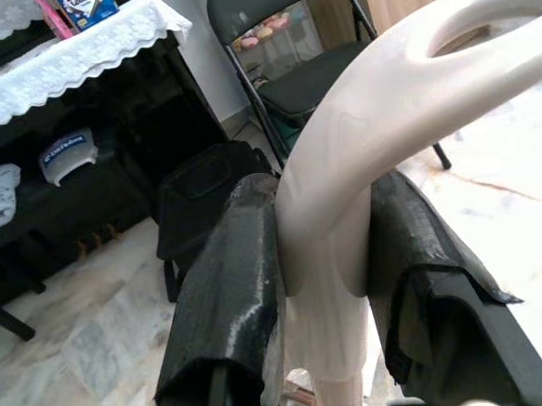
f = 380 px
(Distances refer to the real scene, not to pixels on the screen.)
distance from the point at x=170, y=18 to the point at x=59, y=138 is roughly 0.512 metres
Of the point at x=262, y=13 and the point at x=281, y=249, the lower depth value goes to the point at x=281, y=249.
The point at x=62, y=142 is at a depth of 1.152 metres.
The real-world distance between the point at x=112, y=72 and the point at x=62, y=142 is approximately 0.271 metres.
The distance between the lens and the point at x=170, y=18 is 1.062 metres.
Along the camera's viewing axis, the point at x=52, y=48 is 1.046 metres out.
